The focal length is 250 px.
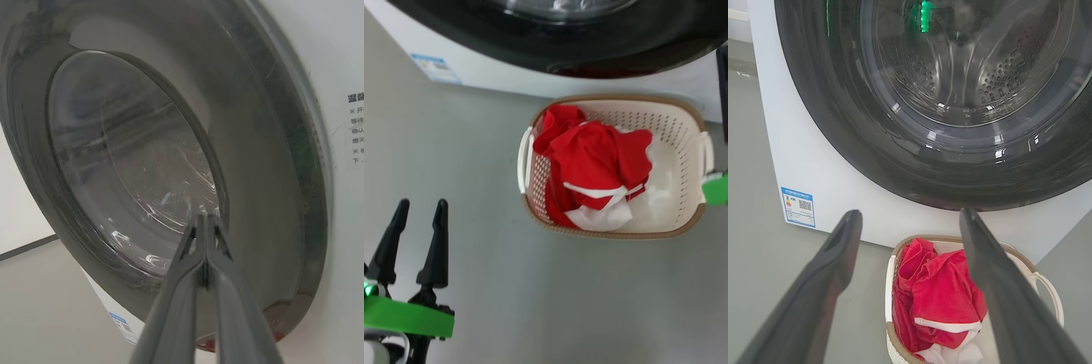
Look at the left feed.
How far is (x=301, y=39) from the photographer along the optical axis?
0.608 feet

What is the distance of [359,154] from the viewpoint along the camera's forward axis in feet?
0.62

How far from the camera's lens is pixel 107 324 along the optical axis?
2.663 ft

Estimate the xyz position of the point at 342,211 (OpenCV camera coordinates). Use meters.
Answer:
(0.145, 0.027, 0.213)

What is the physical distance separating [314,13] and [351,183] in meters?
0.13

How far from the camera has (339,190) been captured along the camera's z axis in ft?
0.69

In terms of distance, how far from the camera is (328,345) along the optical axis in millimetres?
285

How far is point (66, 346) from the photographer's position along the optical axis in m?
0.78

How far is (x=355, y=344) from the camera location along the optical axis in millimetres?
262

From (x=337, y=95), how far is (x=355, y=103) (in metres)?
0.01

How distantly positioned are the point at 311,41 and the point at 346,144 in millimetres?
82

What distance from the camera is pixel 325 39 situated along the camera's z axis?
175 millimetres

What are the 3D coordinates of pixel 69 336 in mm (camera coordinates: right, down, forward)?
(-390, 535, 833)

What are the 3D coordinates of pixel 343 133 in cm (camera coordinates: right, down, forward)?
(12.8, -3.9, 19.0)

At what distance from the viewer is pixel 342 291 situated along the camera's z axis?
0.799 feet
